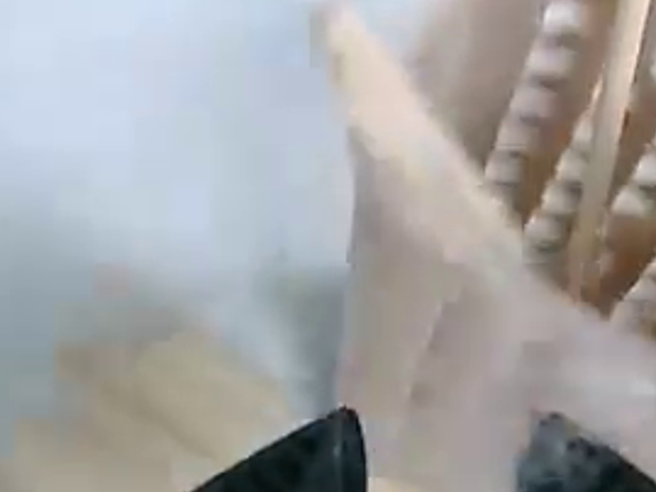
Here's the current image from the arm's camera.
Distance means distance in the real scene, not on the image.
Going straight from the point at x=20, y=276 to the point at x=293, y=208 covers 3 in.
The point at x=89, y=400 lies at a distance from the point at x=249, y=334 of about 2 in.
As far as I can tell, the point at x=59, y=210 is 13 in from the camera.
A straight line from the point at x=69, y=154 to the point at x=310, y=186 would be 3 in long.
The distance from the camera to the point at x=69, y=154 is 13 in.
